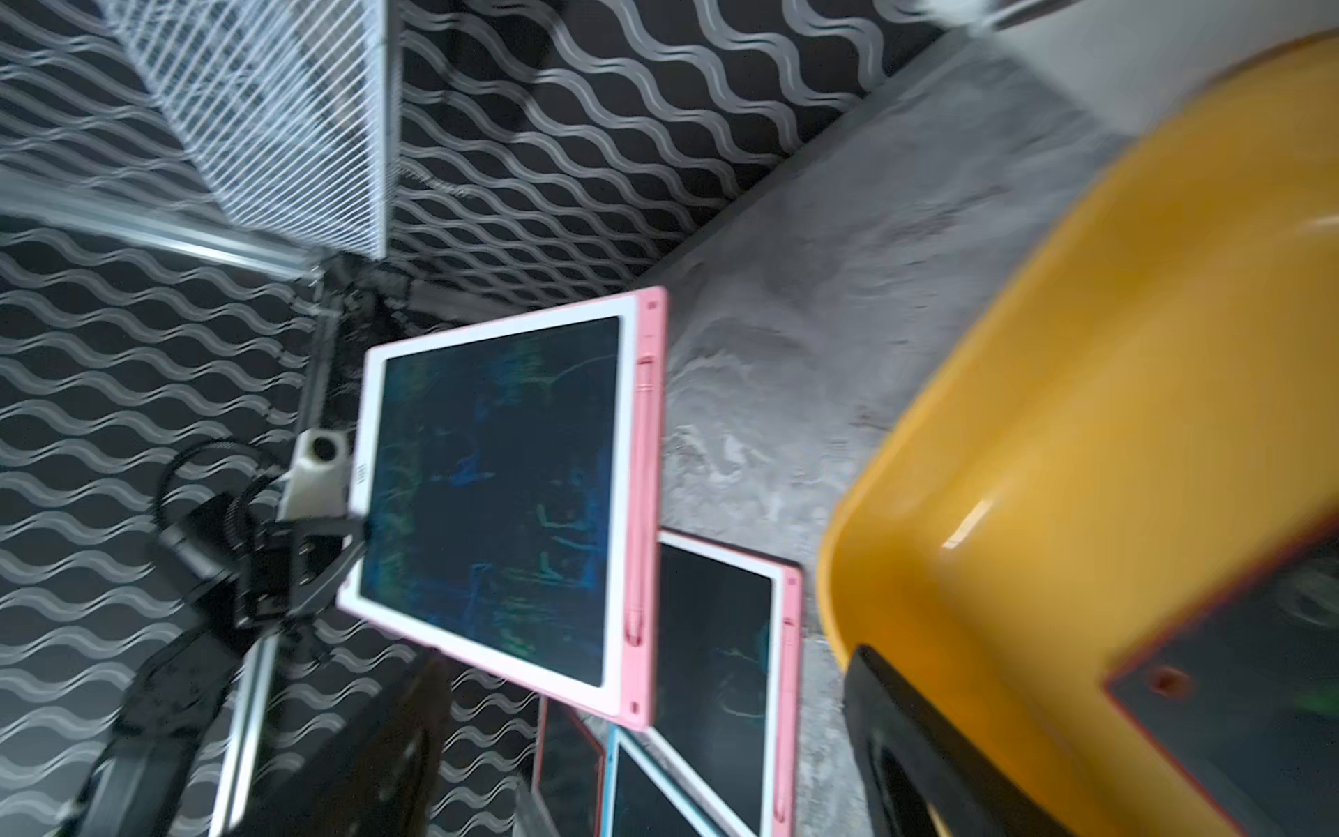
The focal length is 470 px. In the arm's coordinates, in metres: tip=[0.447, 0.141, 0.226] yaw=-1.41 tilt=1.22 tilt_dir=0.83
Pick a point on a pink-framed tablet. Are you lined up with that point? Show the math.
Pink-framed tablet: at (504, 492)
Spot straight below the gripper: (1088, 644)
Error right in the picture ≈ -0.196 m
Error up in the picture ≈ 0.070 m
Picture right, in the arm's axes = (cos(yaw), sin(yaw)) = (cos(-1.41), sin(-1.41)) = (0.160, -0.987)
Picture up, in the arm's axes = (-sin(yaw), cos(yaw)) = (0.987, 0.160)
Move = error right · picture right + error up · picture up = -0.196 · (0.160, -0.987) + 0.070 · (0.987, 0.160) = (0.038, 0.205) m
New position = tip + move = (0.447, 0.141) + (0.038, 0.205) = (0.485, 0.346) m
Length of the move = √(0.038² + 0.205²) = 0.208 m
Lined up (within 0.02 m)? 0.208 ≥ 0.02, so no
